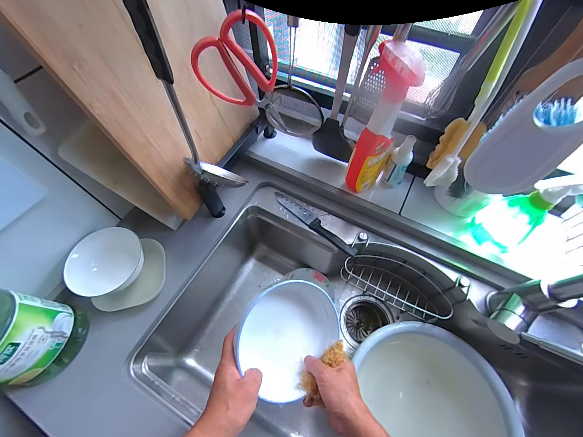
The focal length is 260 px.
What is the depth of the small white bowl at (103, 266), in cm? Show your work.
Edge pixels: (64, 263), (143, 263)
Real size ≈ 14.6 cm
Size in the image = 143 - 64 = 79 px
Distance from the camera = focal length × real size / size in the image = 260 × 14.6 / 79 = 48.1 cm
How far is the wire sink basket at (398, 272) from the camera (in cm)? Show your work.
Edge pixels: (350, 244), (472, 310)
Real size ≈ 30.9 cm
Size in the image = √((472 - 350)² + (310 - 244)²) = 139 px
Distance from the camera = focal length × real size / size in the image = 260 × 30.9 / 139 = 57.8 cm
